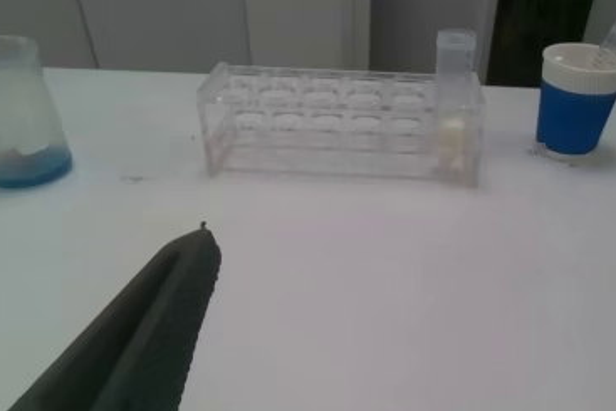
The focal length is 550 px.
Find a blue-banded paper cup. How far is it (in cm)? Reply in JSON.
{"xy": [579, 81], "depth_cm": 46.8}
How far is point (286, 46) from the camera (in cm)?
122.9
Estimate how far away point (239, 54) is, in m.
1.371
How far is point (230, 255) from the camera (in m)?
0.396
